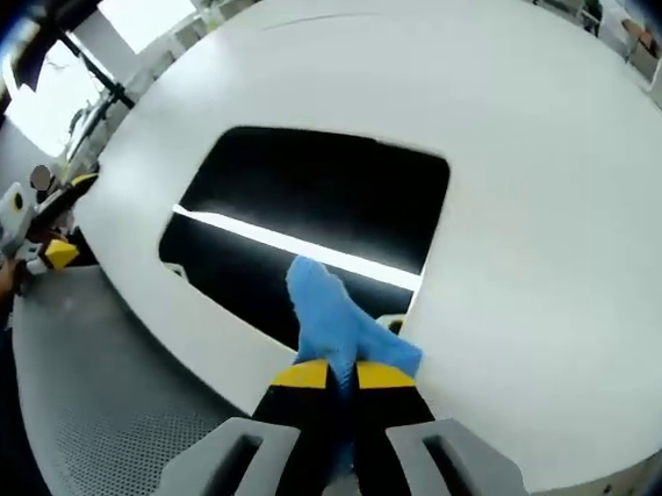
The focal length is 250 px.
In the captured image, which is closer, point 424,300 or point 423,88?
point 424,300

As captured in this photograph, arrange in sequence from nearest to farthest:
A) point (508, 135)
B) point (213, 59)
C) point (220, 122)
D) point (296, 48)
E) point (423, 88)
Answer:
point (508, 135)
point (423, 88)
point (220, 122)
point (296, 48)
point (213, 59)

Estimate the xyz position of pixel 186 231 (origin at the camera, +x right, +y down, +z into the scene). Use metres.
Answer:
(-0.131, -0.015, 0.195)

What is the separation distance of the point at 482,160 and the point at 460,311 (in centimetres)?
11.3

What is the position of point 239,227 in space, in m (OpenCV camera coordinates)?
(-0.069, -0.016, 0.178)

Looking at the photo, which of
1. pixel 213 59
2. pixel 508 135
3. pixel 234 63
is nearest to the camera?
pixel 508 135

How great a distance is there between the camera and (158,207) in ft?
0.753

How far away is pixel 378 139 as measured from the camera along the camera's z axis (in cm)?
17.8

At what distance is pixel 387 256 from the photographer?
14.2 cm

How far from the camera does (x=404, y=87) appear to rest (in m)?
0.195

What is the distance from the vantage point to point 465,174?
151mm

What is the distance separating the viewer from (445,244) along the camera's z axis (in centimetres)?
14.0

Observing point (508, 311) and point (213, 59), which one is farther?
point (213, 59)

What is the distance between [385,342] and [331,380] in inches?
1.37

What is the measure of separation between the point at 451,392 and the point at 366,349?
0.063m

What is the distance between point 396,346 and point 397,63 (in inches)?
11.08

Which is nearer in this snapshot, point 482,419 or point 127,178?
point 482,419

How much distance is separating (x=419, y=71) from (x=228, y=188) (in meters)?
0.231

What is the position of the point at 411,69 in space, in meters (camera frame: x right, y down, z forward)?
(0.088, -0.195, 0.205)

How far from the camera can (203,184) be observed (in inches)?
8.25

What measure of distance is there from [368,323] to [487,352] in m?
0.076

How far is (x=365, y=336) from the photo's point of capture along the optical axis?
0.370 feet

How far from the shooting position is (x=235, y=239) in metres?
0.175
